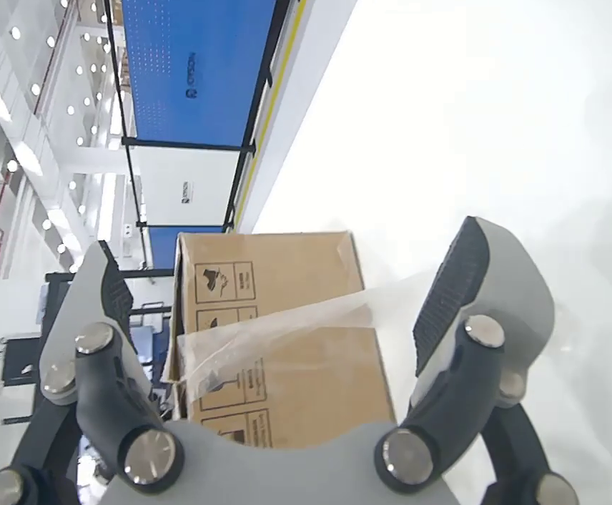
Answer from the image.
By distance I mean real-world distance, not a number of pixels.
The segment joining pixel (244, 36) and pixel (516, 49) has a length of 2.546 m.
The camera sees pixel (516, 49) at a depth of 0.163 m.
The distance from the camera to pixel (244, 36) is 2.235 m.
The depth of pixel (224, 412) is 0.246 m.
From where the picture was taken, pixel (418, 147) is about 0.242 m away.
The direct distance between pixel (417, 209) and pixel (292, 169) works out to 0.281 m.
